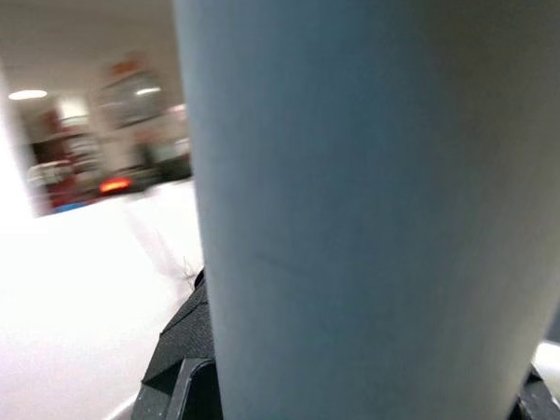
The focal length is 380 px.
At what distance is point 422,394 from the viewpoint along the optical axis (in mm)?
54

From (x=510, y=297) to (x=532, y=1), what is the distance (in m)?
0.04

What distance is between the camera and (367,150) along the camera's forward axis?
39mm

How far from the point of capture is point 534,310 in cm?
5.2

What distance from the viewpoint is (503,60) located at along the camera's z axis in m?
0.04

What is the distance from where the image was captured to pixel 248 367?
0.197ft

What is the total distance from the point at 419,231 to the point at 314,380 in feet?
0.09

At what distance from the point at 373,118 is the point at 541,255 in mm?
30

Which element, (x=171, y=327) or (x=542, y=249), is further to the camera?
(x=171, y=327)

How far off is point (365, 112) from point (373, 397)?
1.60 inches

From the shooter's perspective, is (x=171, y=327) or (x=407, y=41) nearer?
(x=407, y=41)

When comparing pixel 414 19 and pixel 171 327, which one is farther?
pixel 171 327

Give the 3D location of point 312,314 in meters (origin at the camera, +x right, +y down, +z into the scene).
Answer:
(0.004, 0.014, 0.049)

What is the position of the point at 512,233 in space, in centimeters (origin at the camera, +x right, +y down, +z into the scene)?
(2.7, 0.3, 4.4)

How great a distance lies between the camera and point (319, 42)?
37mm

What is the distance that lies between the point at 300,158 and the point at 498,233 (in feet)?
0.08

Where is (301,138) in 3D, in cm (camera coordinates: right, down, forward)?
(0.2, -0.8, 4.1)

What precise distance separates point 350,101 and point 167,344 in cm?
5.6

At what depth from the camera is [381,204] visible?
0.133ft

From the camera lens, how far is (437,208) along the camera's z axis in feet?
0.13

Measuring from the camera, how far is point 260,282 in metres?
0.05
